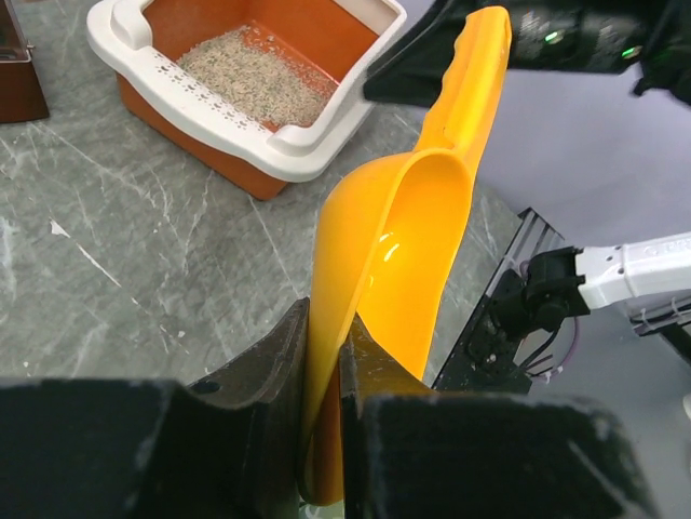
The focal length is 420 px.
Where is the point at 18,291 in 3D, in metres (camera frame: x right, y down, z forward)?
(-0.296, 0.026, 0.380)

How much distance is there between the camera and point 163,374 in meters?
0.401

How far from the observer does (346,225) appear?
0.426 feet

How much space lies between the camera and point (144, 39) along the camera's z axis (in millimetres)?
430

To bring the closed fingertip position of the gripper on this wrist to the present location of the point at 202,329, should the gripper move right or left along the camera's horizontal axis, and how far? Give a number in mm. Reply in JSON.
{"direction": "left", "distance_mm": 141}

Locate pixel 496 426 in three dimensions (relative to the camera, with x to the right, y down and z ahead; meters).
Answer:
(0.012, 0.013, 0.032)

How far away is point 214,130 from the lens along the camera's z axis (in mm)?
425

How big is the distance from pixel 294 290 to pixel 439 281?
1.169ft

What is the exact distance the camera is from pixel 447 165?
0.149 m

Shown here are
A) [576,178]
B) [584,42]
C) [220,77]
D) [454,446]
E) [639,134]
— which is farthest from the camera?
[576,178]

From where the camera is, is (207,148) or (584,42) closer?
(584,42)

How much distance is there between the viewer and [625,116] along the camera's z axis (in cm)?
65.1

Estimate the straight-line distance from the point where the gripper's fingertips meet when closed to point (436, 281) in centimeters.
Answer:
4.7

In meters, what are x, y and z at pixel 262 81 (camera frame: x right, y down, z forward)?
(-0.122, -0.272, 0.634)

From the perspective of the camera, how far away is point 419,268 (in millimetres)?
171

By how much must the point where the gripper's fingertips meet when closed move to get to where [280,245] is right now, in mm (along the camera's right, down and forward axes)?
(-74, -38, 378)

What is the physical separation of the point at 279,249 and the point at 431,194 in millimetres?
382

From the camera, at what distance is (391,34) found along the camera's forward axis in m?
0.560

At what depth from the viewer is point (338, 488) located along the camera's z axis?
114 mm

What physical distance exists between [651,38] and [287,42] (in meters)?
0.559

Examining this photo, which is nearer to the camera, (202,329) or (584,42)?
(584,42)

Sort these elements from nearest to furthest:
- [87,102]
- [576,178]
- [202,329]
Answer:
[202,329] < [87,102] < [576,178]

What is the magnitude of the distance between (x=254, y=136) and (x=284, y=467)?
40.5 cm

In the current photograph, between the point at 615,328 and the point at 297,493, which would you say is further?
the point at 615,328

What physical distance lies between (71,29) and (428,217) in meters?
0.606

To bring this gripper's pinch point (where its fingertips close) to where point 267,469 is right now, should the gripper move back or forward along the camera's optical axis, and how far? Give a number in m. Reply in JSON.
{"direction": "back", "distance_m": 0.083}

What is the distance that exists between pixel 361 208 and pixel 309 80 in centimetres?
63.8
